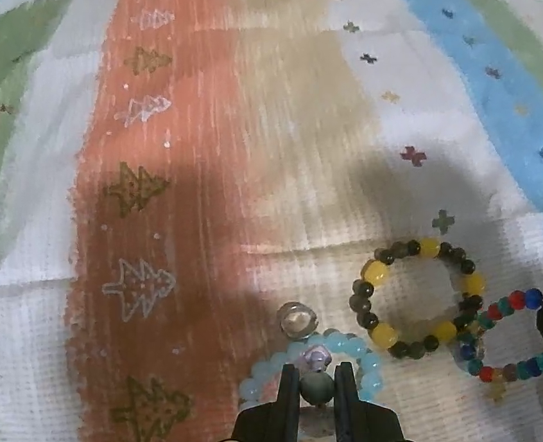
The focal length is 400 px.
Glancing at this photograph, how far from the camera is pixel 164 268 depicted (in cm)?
21.3

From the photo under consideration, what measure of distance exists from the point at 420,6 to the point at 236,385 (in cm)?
43.8

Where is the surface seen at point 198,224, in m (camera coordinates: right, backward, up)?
(-0.043, -0.229, -0.001)

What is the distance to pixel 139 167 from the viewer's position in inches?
9.64

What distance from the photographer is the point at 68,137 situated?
0.255 metres

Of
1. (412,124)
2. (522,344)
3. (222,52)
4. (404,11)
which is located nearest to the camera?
(522,344)

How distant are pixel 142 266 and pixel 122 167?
0.238ft

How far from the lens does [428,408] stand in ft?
0.593

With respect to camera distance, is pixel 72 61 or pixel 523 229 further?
pixel 72 61

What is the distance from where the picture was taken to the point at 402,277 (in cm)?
21.9

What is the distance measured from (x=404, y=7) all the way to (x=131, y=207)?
0.362 meters

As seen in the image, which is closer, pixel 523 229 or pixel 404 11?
pixel 523 229

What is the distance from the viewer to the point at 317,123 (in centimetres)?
27.6

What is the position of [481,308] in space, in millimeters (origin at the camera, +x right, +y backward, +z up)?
(127, -211, -50)

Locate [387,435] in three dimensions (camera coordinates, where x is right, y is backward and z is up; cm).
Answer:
(2.6, -7.6, -4.8)

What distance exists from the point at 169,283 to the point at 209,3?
0.289 metres

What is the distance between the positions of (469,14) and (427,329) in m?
0.417

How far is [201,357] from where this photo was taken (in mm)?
189

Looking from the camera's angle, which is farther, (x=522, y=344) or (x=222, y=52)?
(x=222, y=52)

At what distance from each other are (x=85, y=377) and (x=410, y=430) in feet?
0.564

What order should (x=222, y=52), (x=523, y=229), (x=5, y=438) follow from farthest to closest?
1. (x=222, y=52)
2. (x=523, y=229)
3. (x=5, y=438)

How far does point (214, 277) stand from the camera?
0.213m

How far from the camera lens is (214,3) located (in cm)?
35.1
